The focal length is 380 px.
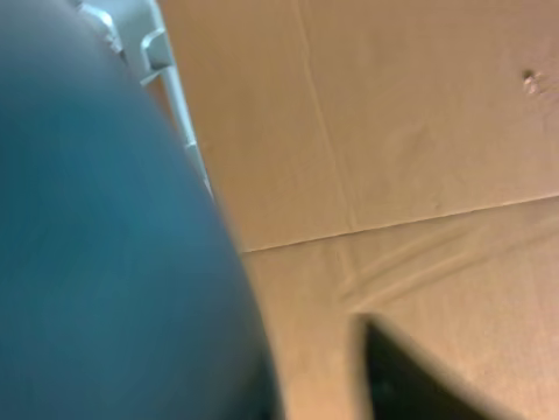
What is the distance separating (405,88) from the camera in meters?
0.404

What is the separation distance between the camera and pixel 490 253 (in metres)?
0.413

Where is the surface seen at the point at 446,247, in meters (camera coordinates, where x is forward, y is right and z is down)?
(0.428, 0.184, 0.042)

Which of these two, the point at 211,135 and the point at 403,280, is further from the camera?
the point at 211,135

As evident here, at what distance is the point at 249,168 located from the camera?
48.7 cm

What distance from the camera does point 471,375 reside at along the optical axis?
17.69 inches

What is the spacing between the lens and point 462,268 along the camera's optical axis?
42.6cm

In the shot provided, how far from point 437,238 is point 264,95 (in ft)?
0.850

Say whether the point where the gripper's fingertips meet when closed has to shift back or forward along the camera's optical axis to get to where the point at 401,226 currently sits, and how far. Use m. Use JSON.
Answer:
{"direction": "forward", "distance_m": 0.346}

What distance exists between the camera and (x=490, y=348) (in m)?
0.434

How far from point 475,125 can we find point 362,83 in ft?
0.401

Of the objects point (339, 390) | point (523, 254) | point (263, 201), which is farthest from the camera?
point (263, 201)

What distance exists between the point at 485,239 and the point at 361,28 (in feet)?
0.851

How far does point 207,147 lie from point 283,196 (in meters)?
0.121

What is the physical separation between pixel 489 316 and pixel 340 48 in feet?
1.104

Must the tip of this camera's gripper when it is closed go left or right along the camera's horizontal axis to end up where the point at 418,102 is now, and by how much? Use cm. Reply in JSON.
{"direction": "right", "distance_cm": 15.1}

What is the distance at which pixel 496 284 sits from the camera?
417 mm

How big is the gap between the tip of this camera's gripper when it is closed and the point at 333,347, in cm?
44.1

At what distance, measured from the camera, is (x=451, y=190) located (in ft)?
1.354

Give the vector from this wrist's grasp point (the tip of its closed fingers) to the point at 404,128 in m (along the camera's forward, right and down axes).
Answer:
(0.319, 0.140, -0.121)

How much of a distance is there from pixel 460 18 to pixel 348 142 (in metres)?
0.159

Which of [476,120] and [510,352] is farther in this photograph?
[510,352]

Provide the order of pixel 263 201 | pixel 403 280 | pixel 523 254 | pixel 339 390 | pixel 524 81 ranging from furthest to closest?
pixel 263 201 > pixel 403 280 > pixel 523 254 > pixel 524 81 > pixel 339 390

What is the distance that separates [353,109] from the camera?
1.400 ft

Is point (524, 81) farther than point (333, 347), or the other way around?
point (333, 347)

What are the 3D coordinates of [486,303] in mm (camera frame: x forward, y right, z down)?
(426, 225, 103)

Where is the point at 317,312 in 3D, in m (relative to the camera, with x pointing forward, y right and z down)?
(0.501, 0.049, 0.134)
